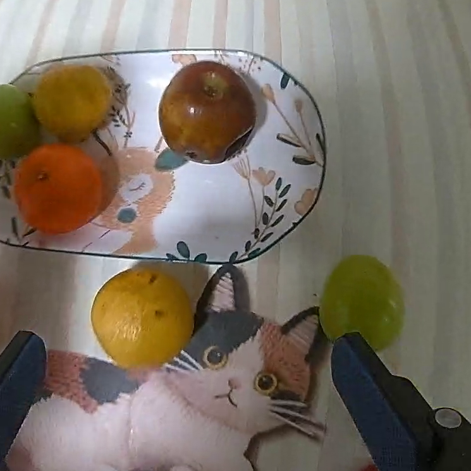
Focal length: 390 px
Imagine someone sliding the oval floral plate at (291,192) over to the orange at (59,187). Right or left, in the image? Format: JSON
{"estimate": "left"}
If the robot picked up the green fruit at (362,301), would it need to carry it left or right to reach the green apple at (5,119)? Format: JSON
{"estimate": "left"}
Compared with the green fruit at (362,301), is the yellow citrus on the right or the left in the picture? Format: JSON
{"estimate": "left"}
The yellow citrus narrower than 4cm? Format: JSON
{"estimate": false}
Is the 3cm finger gap wide enough to fit the red-brown apple at (206,111)? Format: JSON
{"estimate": false}
